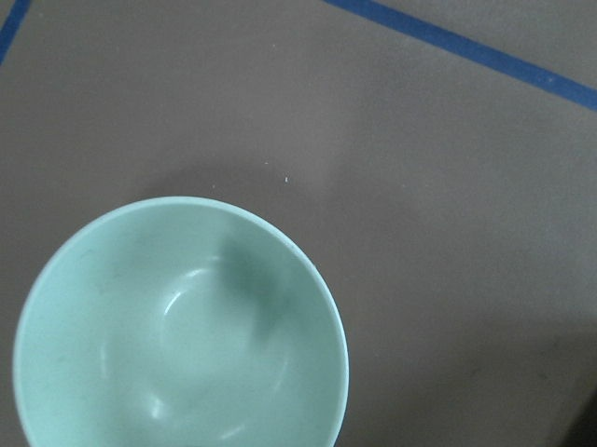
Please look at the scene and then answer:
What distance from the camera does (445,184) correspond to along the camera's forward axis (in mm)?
218

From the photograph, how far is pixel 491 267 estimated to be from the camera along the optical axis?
0.702 feet

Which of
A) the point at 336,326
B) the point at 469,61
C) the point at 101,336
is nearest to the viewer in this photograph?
the point at 336,326

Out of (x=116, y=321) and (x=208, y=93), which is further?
(x=208, y=93)

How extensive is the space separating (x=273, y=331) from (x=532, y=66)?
0.185 m

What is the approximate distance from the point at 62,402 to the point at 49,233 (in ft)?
0.304

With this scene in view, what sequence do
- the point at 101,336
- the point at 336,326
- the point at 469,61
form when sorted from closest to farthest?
the point at 336,326 < the point at 101,336 < the point at 469,61

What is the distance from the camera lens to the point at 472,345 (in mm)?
212

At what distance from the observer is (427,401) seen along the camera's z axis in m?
0.212

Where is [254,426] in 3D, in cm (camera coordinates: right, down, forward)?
(-2.1, 9.6, 20.2)

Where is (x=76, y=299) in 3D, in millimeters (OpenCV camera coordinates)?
(-97, 34, 186)

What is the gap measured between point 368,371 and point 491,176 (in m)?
0.115

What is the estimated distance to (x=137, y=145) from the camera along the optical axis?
0.231m

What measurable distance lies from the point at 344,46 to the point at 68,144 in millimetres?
157

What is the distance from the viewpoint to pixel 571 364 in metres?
0.208

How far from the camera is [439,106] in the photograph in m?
0.220

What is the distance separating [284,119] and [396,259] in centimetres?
9.3

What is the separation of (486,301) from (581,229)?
0.192 feet

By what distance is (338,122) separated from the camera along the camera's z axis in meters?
0.224

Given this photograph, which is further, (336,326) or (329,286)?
(329,286)

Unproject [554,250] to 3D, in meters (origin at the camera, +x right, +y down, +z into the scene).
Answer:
(0.125, 0.014, 0.212)

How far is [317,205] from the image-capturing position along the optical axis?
0.728ft

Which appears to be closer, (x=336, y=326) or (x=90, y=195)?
(x=336, y=326)
